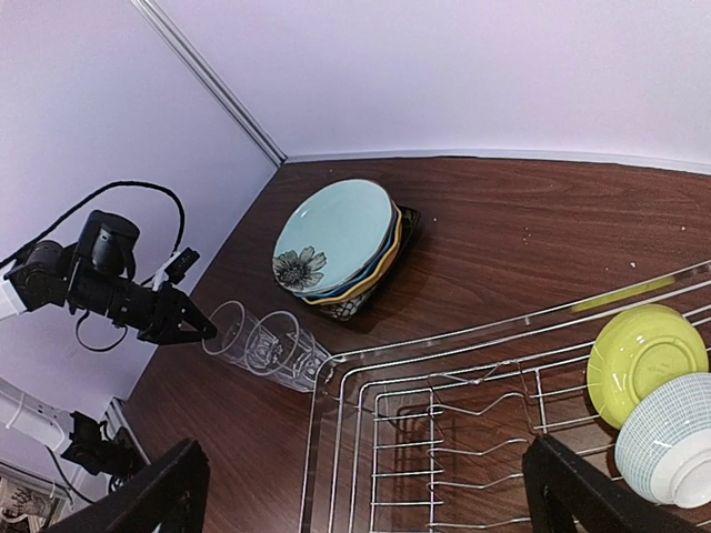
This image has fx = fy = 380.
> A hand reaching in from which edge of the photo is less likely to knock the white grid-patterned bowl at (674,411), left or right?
left
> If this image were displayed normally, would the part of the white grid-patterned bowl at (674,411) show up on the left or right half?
right
